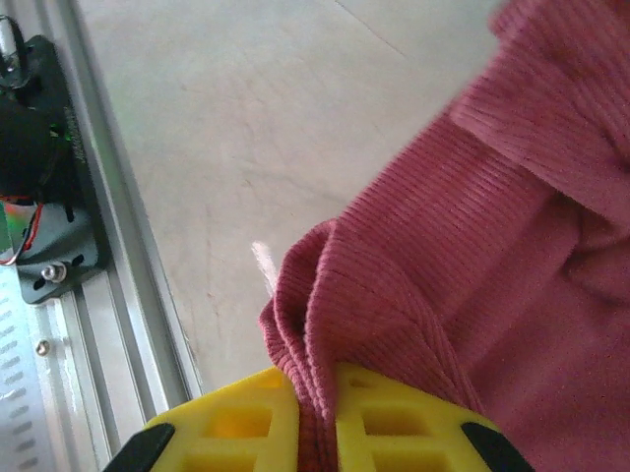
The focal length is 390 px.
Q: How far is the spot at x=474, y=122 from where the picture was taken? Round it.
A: About 11 centimeters.
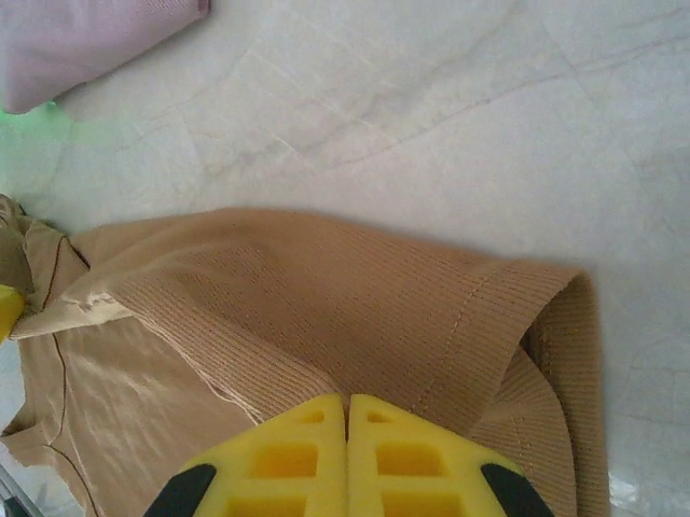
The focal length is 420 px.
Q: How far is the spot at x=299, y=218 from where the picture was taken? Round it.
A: About 17 centimeters.
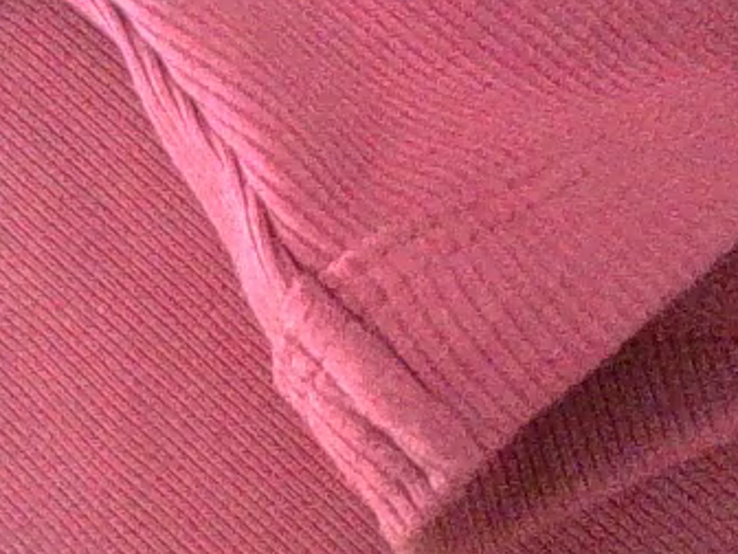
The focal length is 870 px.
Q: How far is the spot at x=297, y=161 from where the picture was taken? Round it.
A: About 9 centimeters.
